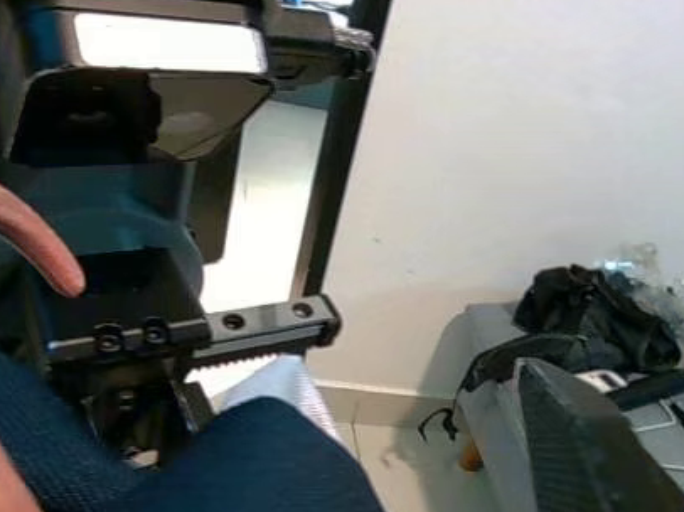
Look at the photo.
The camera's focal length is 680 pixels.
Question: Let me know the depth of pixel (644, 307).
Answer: 1050 millimetres

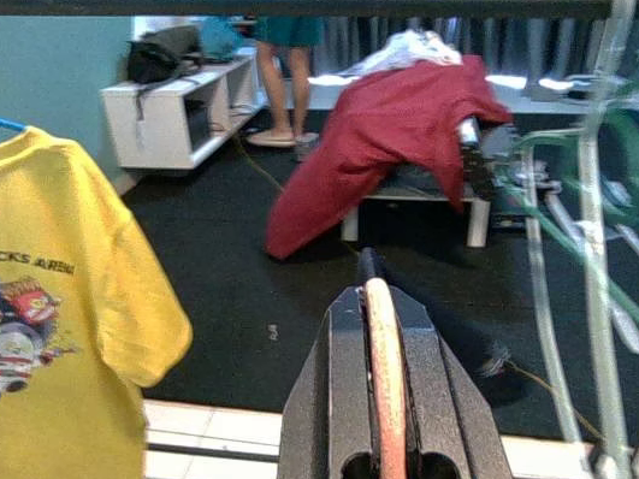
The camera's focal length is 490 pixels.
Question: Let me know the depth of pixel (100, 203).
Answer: 500 millimetres

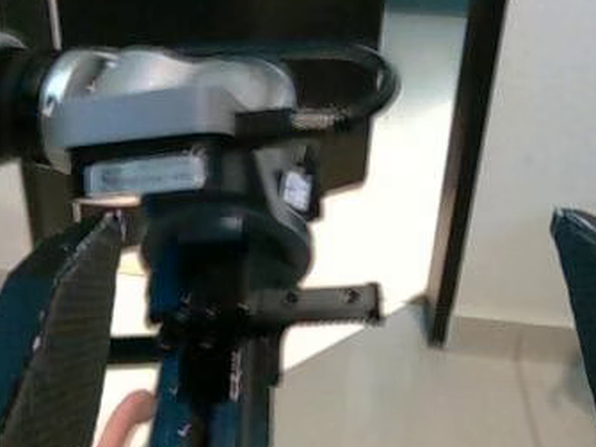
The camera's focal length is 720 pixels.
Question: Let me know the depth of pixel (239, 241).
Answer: 233 millimetres

